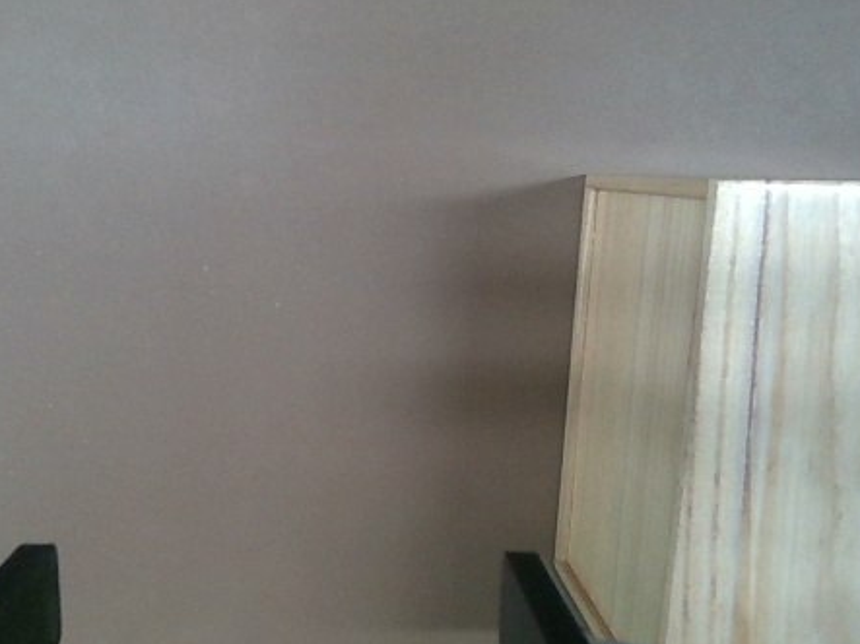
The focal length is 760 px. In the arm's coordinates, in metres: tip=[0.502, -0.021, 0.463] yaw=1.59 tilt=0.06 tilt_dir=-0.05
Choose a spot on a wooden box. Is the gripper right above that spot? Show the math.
Wooden box: pixel (752, 501)
Spot straight below the gripper: (318, 304)
Error right in the image ≈ 0.255 m
Error up in the image ≈ -0.093 m
Image right, in the arm's axes = (cos(yaw), sin(yaw)) = (cos(1.59), sin(1.59)) = (-0.019, 1.000)
Image up, in the arm's axes = (-sin(yaw), cos(yaw)) = (-1.000, -0.019)
Move = error right · image right + error up · image up = 0.255 · (-0.019, 1.000) + (-0.093) · (-1.000, -0.019) = (0.088, 0.257) m
New position = tip + move = (0.502, -0.021) + (0.088, 0.257) = (0.590, 0.236) m
Length of the move = √(0.088² + 0.257²) = 0.272 m
Lined up (within 0.02 m)? 0.272 ≥ 0.02, so no
